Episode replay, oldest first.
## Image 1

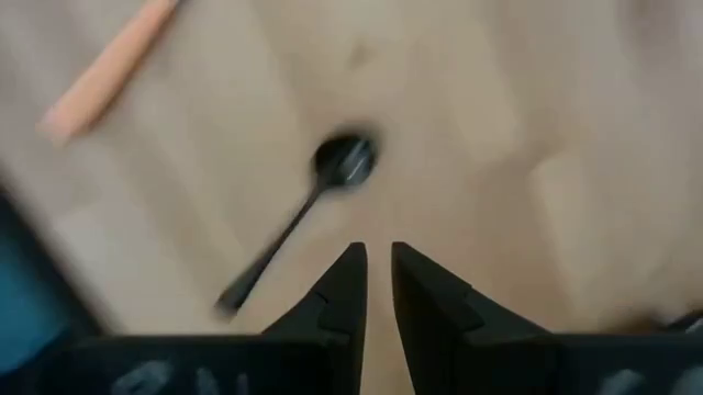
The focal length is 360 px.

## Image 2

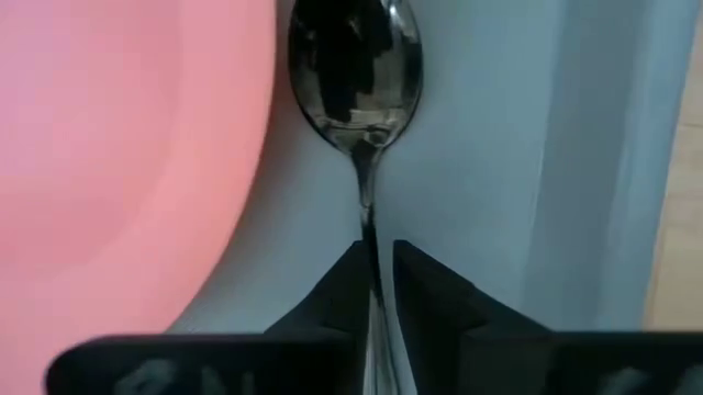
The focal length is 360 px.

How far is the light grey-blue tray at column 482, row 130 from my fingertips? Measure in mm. 48 millimeters
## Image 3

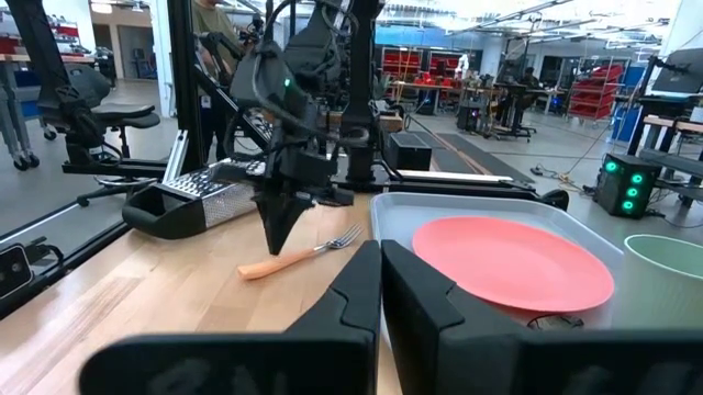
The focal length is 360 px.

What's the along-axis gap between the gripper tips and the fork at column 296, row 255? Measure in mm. 333 millimeters
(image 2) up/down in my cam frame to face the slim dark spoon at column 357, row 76 up
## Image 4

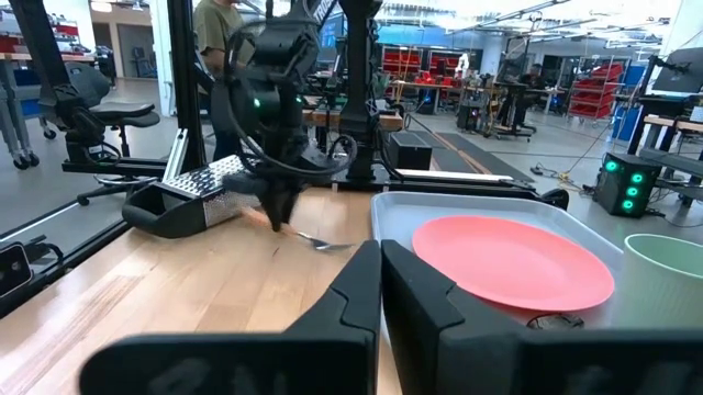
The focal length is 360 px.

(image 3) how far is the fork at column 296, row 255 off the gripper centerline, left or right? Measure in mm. 87 millimeters left
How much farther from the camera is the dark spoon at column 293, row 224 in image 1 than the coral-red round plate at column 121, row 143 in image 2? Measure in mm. 125 millimeters
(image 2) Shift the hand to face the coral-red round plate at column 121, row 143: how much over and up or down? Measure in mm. 96 millimeters left, 29 millimeters up
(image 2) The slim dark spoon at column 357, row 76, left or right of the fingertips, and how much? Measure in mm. 9 millimeters left
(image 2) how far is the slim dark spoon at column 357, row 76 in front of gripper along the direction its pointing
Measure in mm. 12 millimeters
